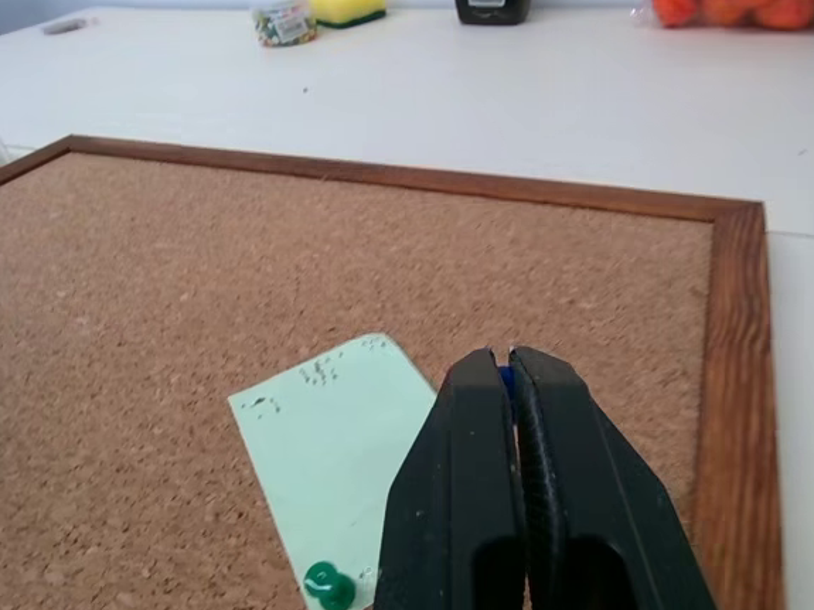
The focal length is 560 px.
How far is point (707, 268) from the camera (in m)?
0.19
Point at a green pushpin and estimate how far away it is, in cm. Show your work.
Pixel: (333, 588)
Edges: (308, 569), (351, 605)
Size in pixels = sqrt((351 - 308)^2 + (605 - 569)^2) = 56 px
Actual size ≈ 1.2 cm
Distance = focal length * actual size / size in pixels = 560 * 1.2 / 56 = 12.0 cm
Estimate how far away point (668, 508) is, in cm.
6.4
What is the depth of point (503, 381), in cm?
8.9
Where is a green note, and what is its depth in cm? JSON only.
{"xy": [341, 452], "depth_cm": 14.3}
